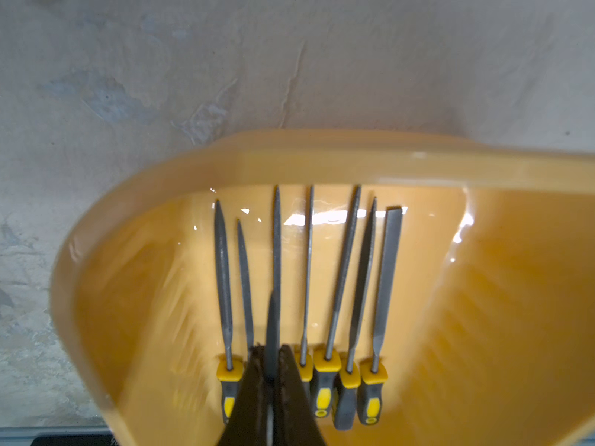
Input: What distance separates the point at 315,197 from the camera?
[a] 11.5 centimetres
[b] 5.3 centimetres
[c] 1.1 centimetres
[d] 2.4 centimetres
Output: [a] 11.5 centimetres
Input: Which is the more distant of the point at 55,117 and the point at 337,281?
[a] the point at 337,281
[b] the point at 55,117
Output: [a] the point at 337,281
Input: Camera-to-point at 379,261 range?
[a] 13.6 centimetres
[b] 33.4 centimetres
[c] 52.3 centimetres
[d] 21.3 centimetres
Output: [a] 13.6 centimetres
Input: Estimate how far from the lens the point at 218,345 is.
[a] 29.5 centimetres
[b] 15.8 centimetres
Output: [b] 15.8 centimetres
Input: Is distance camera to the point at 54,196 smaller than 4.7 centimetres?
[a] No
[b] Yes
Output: [a] No
